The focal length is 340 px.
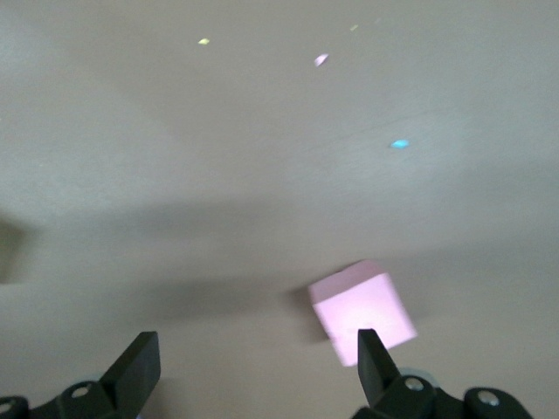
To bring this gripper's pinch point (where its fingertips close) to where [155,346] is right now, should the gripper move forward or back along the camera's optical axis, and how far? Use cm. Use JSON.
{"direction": "back", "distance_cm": 1.9}

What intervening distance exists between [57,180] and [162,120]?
0.395 feet

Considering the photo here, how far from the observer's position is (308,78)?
0.32 m

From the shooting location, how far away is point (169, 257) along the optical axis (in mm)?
332

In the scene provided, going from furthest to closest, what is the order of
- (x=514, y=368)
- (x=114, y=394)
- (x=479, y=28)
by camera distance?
(x=514, y=368), (x=479, y=28), (x=114, y=394)

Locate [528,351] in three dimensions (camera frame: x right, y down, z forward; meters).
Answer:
(0.246, 0.140, 0.333)

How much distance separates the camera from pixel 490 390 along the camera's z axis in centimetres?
9.7

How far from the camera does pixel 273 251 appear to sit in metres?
0.33

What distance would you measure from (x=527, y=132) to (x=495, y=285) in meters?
0.15

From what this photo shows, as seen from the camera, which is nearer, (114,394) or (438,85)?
(114,394)

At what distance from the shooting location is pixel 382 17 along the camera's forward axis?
12.32 inches

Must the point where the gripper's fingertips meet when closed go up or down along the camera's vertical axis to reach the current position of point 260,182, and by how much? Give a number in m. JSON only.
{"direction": "up", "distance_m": 0.087}

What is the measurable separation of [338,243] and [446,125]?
0.15m

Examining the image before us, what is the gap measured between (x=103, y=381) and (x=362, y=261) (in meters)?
0.26

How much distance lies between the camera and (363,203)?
0.33m

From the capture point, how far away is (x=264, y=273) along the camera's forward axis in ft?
1.09

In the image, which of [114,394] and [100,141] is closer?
[114,394]

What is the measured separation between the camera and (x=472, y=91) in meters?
0.32

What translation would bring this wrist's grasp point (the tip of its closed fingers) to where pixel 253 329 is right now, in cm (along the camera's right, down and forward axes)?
(-1.7, 5.8, 17.2)

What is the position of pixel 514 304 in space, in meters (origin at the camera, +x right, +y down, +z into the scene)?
(0.230, 0.092, 0.330)

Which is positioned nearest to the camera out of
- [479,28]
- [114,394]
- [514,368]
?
[114,394]

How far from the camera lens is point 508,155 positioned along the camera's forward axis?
0.32 metres

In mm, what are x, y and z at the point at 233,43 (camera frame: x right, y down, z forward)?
(-45, -158, 317)

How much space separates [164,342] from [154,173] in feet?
0.56

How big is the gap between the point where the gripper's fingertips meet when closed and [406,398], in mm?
82

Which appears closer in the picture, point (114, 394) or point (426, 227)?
point (114, 394)

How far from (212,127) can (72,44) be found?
156 mm
